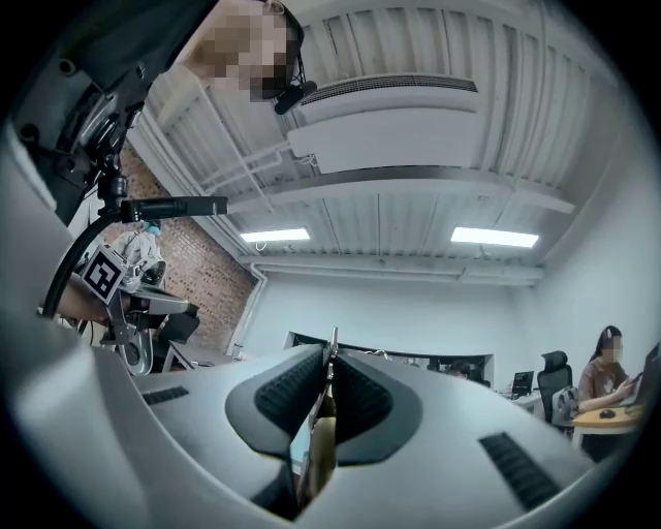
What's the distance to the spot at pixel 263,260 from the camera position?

283.9cm

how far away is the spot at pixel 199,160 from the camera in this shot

166.8cm

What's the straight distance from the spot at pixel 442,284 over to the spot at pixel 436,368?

140.0cm

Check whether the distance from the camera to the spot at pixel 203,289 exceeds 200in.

no

